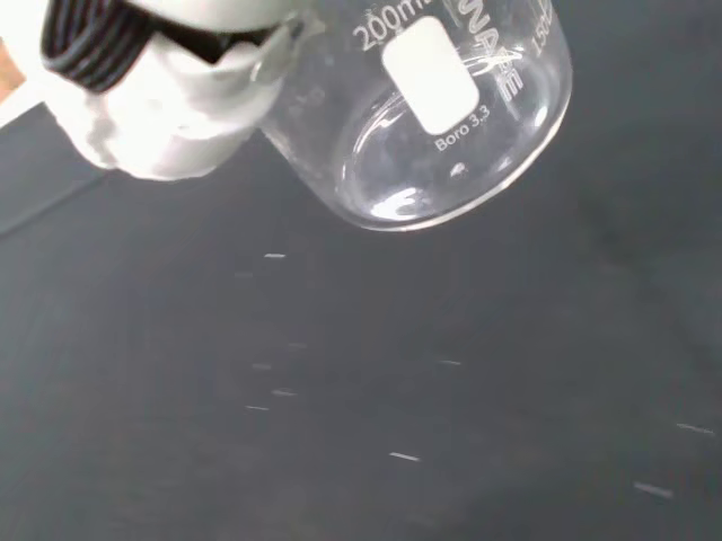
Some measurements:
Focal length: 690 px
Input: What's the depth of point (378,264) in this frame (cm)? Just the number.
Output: 28.9
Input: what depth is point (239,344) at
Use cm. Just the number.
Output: 29.8
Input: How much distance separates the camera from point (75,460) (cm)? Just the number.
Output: 29.7
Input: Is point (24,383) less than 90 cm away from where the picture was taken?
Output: yep
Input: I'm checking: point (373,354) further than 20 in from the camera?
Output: nope
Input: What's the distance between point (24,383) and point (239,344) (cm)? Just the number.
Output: 14.3
